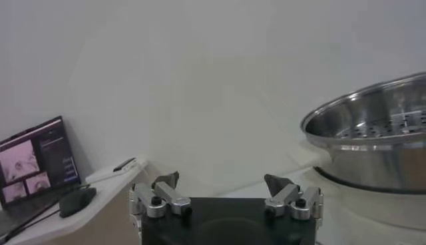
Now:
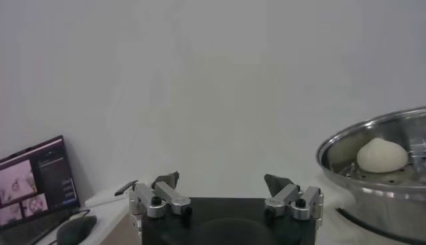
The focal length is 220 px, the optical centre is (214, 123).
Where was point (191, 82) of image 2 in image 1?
[185, 62]
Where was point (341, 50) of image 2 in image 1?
[331, 27]
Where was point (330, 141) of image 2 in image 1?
[316, 112]
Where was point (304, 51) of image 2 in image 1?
[295, 29]
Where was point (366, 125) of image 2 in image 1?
[350, 97]
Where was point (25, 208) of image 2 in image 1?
[29, 185]
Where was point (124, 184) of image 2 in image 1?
[123, 160]
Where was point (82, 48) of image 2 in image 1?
[77, 29]
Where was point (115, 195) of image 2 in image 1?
[114, 171]
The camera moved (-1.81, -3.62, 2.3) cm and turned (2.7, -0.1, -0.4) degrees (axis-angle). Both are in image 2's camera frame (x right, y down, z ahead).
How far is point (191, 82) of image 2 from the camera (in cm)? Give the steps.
Match in image 1: (185, 62)
Lens distortion: small
Corrected for the turn = (185, 62) rotated by (-2.7, 0.1, 0.4) degrees = (186, 73)
Shift in y = 73 - 82 = -9 px, too small to triangulate
Estimated depth ≈ 67.2 cm
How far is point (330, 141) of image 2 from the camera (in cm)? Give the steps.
Match in image 1: (316, 112)
Lens distortion: small
Corrected for the turn = (316, 112) rotated by (-2.7, 0.1, 0.4) degrees = (316, 123)
Shift in y = 123 - 141 = -18 px
Pixels from centre = 123 - 123 = 0 px
Depth = (focal length · move down - pixels from centre · move ahead) / shift = (220 · (-3.62) - 0 · 2.3) / (-18) = (-796.4 - 0) / (-18) = -796.4 / (-18) = 44.2 cm
